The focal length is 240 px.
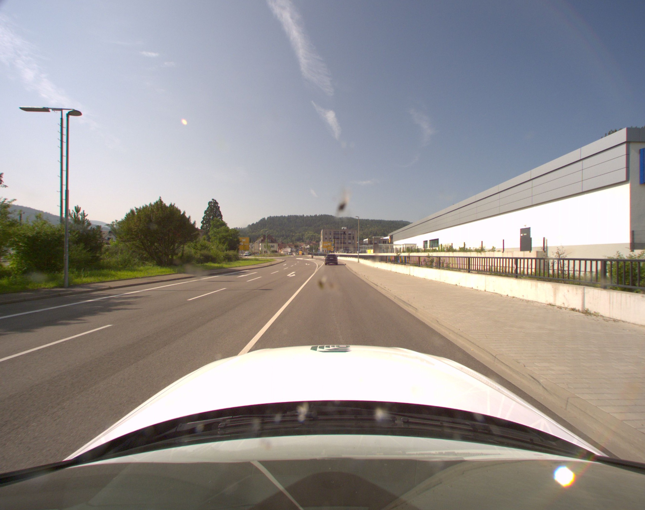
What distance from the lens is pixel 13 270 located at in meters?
12.7

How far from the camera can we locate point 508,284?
8.20 m

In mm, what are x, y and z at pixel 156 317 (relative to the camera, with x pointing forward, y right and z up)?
(6221, -4398, -1621)

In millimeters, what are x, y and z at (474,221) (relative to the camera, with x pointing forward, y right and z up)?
(29818, 18236, 3944)

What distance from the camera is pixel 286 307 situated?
23.2ft

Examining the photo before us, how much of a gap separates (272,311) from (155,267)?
2000 centimetres

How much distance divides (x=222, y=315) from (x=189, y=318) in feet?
2.50

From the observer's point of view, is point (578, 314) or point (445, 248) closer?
point (578, 314)

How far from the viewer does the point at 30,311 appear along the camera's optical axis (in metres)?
7.23

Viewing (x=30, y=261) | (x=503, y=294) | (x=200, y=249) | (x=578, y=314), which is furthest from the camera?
(x=200, y=249)

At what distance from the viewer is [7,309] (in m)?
7.48

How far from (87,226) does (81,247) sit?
8.17 feet

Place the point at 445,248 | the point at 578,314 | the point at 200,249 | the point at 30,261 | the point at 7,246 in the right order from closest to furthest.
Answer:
the point at 578,314, the point at 7,246, the point at 30,261, the point at 445,248, the point at 200,249

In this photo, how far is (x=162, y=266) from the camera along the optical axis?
69.8 ft

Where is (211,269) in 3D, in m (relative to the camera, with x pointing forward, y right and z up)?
(23.08, -11.00, -1.53)

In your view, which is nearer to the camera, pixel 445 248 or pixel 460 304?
pixel 460 304

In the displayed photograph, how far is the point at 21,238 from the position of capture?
41.5 ft

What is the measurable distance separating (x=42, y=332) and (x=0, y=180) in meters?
10.4

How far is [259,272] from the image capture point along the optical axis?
22.4 metres

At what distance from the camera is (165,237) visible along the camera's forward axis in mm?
20317

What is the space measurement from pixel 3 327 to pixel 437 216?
146 ft

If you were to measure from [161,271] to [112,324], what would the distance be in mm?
14207

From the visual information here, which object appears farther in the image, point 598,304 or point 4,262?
point 4,262
